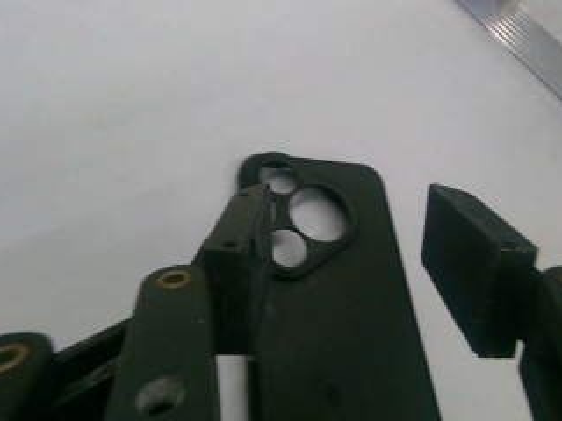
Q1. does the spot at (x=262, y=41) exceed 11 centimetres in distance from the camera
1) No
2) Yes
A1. 2) Yes

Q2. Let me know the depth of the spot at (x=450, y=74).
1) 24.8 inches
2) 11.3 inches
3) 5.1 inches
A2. 2) 11.3 inches

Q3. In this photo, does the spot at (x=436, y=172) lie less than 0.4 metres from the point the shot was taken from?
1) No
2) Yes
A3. 2) Yes

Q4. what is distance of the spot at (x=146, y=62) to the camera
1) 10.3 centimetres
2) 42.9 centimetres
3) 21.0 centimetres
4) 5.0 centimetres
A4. 3) 21.0 centimetres

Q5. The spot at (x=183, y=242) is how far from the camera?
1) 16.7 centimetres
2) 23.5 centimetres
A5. 1) 16.7 centimetres

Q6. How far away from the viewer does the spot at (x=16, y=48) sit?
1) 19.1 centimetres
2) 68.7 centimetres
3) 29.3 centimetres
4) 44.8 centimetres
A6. 1) 19.1 centimetres

